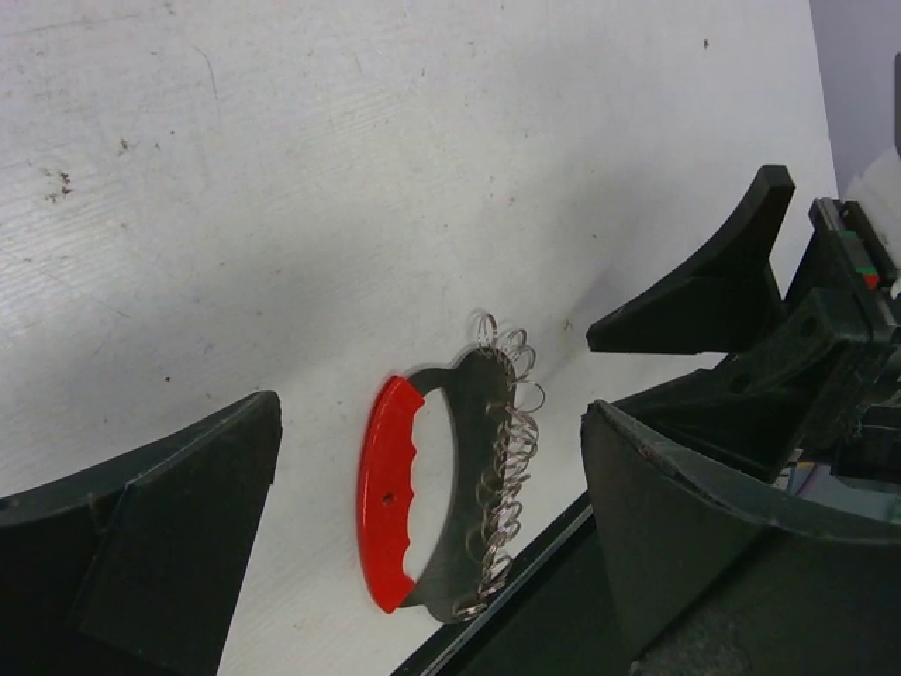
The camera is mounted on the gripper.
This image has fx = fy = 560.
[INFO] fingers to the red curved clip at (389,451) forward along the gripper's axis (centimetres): 5.0
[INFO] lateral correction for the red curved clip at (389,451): left
